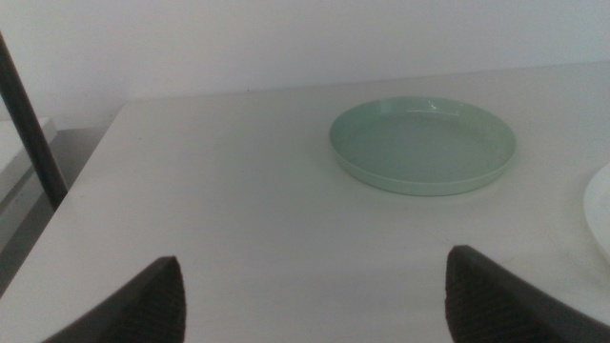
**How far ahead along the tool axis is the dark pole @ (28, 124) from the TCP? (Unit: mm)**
roughly 286 millimeters

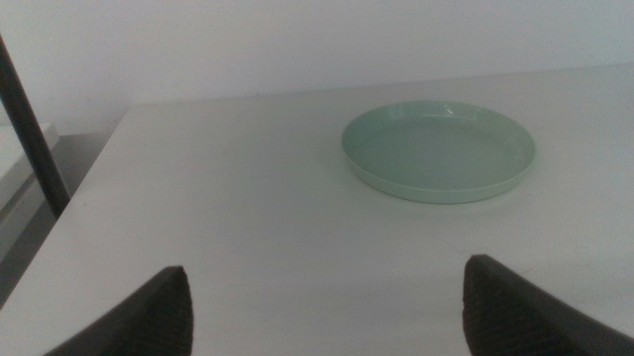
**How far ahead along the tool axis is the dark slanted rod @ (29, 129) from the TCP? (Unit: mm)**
roughly 286 millimeters

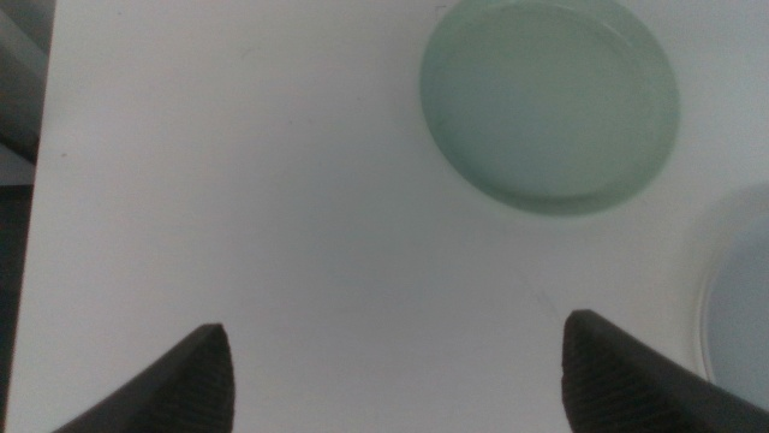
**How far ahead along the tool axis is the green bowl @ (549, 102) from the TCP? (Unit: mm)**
roughly 304 millimeters

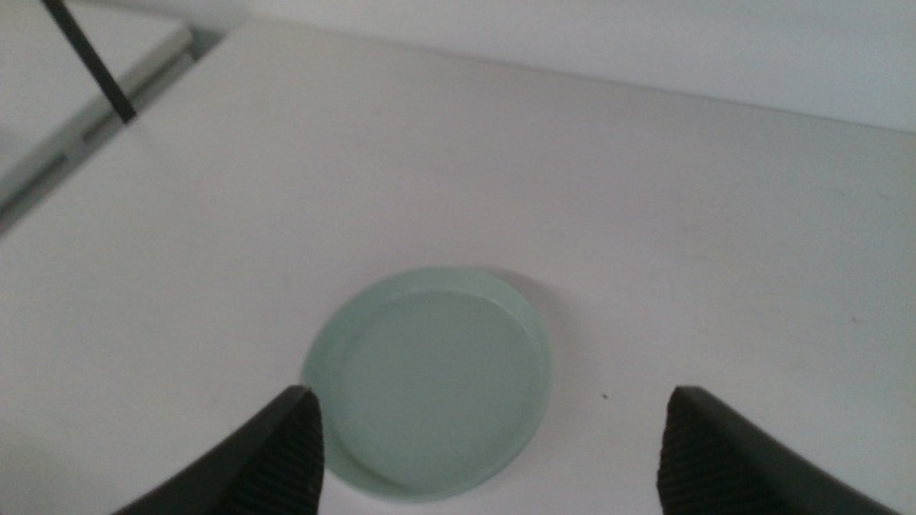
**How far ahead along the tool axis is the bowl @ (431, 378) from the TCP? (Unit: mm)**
roughly 317 millimeters

